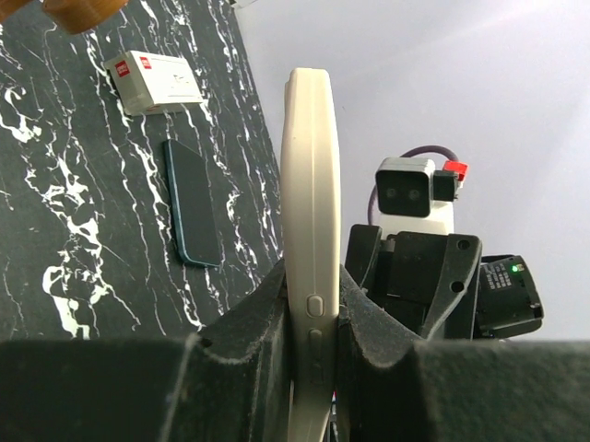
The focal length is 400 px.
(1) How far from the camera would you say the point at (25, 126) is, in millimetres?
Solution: 298
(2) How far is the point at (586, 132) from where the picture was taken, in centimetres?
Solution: 64.5
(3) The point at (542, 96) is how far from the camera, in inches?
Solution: 26.3
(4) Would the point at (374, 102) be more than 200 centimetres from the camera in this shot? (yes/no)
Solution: no
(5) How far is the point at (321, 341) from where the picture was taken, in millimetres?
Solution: 97
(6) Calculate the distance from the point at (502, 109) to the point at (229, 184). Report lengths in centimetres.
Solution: 50.3
